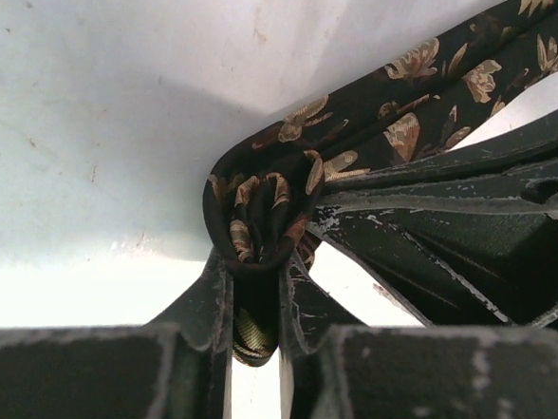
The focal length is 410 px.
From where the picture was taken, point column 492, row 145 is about 5.2 in away.
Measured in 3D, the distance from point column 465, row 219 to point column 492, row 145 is 1.1 in.
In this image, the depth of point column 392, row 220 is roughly 5.4 in.
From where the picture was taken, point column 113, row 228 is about 5.5 in away.
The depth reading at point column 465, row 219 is 4.9 in.
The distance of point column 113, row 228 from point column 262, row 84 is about 2.9 in.
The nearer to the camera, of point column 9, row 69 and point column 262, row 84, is point column 9, row 69.
